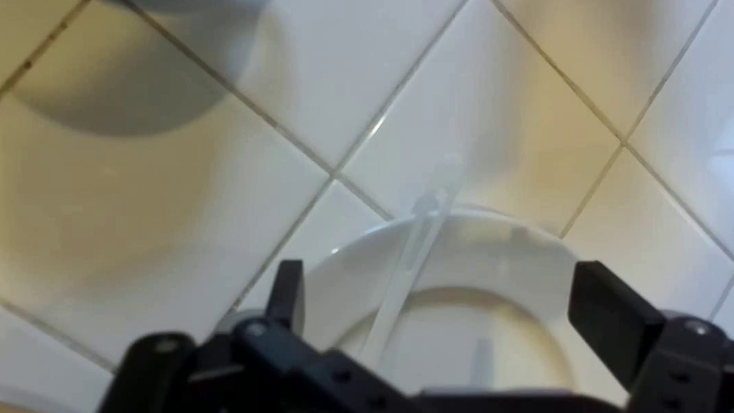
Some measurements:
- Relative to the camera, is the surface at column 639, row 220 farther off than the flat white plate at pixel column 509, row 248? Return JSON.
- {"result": true}
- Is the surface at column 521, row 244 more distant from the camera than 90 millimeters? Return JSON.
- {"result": true}
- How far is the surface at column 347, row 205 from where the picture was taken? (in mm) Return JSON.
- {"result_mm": 218}
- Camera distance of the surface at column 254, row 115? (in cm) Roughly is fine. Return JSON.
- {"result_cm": 20}
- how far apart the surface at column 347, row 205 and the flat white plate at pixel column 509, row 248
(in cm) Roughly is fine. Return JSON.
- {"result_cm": 8}
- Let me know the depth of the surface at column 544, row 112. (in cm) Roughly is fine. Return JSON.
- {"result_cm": 25}
